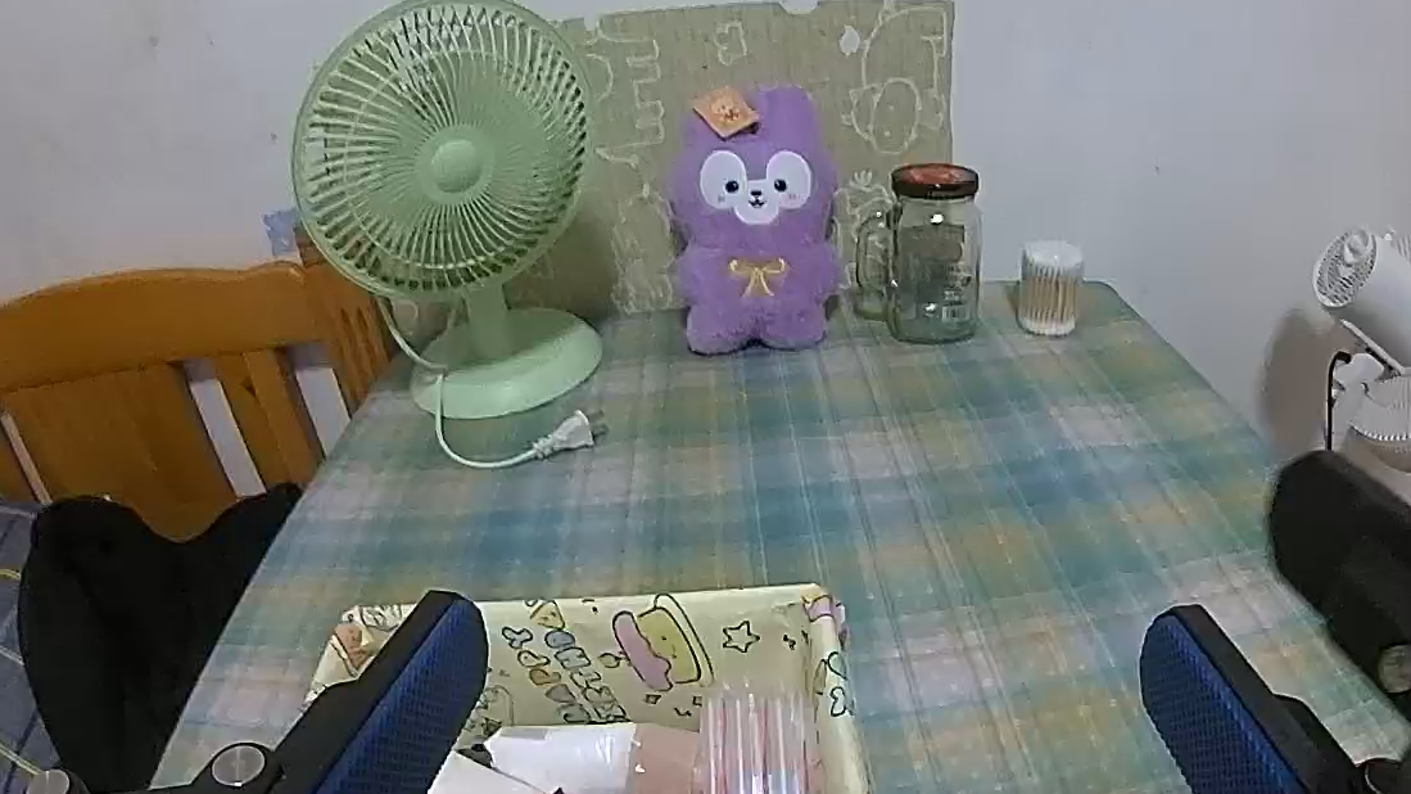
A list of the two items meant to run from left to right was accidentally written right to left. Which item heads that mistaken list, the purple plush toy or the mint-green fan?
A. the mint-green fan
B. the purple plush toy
B

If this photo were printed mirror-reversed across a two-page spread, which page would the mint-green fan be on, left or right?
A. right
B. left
A

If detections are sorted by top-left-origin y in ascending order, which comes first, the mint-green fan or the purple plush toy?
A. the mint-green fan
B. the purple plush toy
A

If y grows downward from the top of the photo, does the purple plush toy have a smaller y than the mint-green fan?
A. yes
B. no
B

